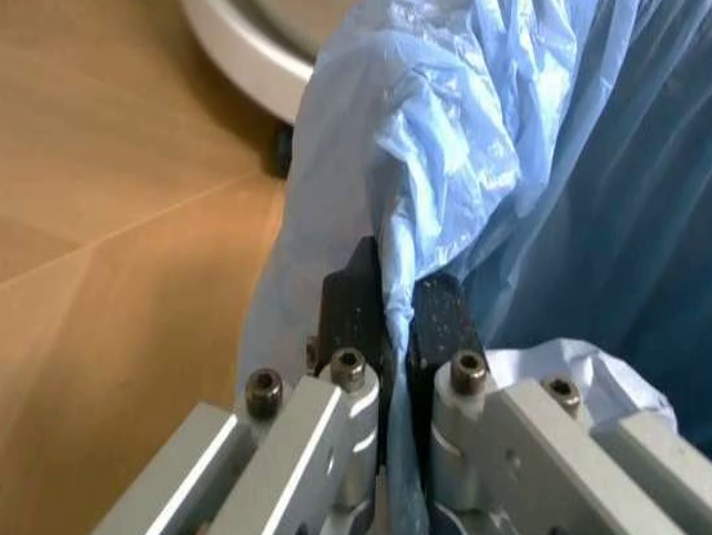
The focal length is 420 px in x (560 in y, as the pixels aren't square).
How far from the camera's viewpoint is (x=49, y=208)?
369 millimetres

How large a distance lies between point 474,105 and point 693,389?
0.20 meters

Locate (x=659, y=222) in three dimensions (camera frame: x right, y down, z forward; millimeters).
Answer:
(157, -17, 216)

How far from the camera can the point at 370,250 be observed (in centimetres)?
11.9

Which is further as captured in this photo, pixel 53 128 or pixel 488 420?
pixel 53 128

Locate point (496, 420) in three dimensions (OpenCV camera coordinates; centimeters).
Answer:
(2.6, 2.1, 7.8)

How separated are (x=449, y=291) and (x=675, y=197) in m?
0.17

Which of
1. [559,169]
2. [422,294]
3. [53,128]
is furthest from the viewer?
[53,128]

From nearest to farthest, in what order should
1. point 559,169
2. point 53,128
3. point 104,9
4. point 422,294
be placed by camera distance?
1. point 422,294
2. point 559,169
3. point 53,128
4. point 104,9

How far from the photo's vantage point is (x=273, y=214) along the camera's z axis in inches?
17.14

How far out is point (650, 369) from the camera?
241 millimetres

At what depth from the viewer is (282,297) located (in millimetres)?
151

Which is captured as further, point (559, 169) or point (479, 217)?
point (559, 169)

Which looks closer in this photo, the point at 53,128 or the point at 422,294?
the point at 422,294

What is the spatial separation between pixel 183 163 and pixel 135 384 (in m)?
0.18

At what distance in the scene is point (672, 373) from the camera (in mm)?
233

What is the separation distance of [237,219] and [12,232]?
0.19 metres

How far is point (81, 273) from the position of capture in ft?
1.16

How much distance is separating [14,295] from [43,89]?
18.0 cm

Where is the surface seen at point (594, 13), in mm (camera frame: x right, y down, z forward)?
(94, -75, 163)

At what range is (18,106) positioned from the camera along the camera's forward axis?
401 millimetres

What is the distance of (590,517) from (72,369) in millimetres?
369

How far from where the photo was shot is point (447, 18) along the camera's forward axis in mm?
127
